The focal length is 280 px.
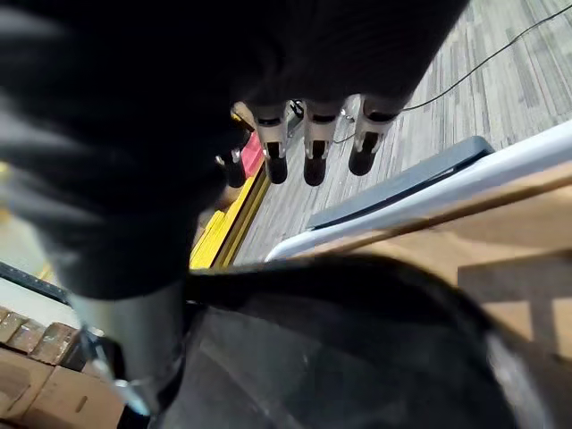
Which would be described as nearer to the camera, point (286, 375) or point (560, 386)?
point (560, 386)

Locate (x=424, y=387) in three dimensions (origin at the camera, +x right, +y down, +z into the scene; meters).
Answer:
(0.065, 0.067, 0.120)

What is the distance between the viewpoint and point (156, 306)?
0.110 meters

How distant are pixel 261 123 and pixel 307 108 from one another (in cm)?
2.3

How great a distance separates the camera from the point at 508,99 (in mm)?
792

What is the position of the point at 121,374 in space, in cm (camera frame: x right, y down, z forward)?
(-6.8, 6.6, 12.9)

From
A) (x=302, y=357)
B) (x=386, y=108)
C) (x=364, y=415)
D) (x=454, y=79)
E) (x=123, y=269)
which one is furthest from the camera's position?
(x=454, y=79)

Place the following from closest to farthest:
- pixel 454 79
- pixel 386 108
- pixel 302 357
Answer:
pixel 386 108 < pixel 302 357 < pixel 454 79

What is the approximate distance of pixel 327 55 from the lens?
7.9 centimetres

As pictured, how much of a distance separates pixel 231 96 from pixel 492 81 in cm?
115.0

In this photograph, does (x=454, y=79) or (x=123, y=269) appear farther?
(x=454, y=79)

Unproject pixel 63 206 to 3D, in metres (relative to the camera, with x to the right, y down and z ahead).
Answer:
(-0.061, -0.006, 0.083)

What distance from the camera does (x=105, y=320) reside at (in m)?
0.107

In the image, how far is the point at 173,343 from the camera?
137mm

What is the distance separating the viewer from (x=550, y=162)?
0.157 m

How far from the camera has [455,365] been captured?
0.378 ft

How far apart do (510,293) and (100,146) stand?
0.522 ft

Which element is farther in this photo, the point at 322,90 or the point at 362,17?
the point at 322,90

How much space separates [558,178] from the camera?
14.7 cm

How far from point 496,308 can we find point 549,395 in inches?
1.45

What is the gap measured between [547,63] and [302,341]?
42.70 inches

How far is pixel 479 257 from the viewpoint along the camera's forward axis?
0.453 ft
